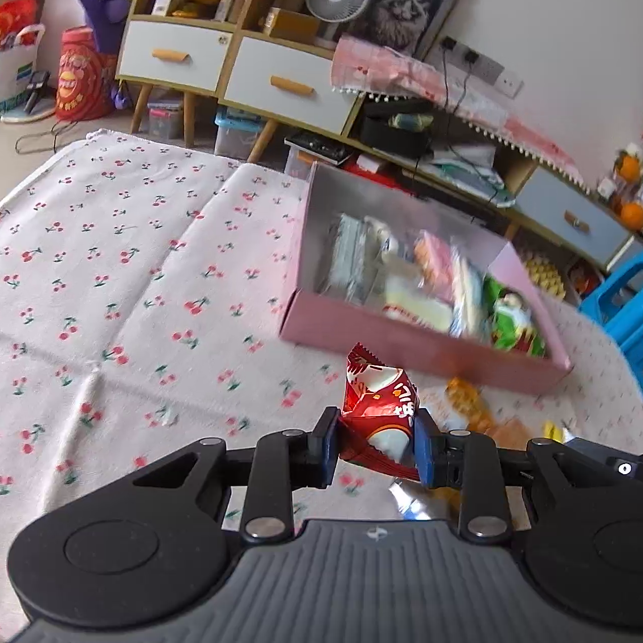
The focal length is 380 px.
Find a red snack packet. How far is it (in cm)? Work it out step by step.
Pixel: (379, 406)
Opposite edges: (341, 410), (414, 413)
Apparent span = √((414 - 341)² + (413 - 410)²) = 73 px
Actual span ≈ 2.8 cm
Depth = focal length · actual span / apparent span = 380 · 2.8 / 73 = 14.6 cm
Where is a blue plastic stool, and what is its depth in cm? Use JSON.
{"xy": [641, 324], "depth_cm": 85.7}
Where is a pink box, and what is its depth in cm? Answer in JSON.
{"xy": [315, 320], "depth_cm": 23.6}
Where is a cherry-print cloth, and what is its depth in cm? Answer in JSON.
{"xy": [130, 269], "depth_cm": 22.8}
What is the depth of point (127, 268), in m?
0.227
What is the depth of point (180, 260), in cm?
25.4
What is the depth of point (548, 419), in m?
0.318
